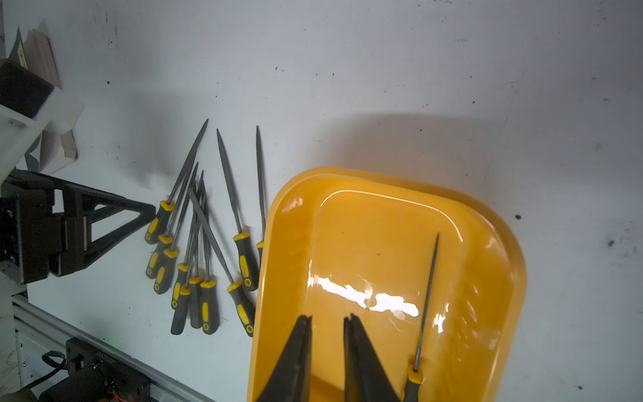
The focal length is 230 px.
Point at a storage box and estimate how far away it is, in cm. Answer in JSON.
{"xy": [365, 244], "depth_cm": 21.2}
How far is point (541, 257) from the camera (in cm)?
17.2
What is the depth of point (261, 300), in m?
0.179
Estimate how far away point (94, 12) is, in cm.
30.6
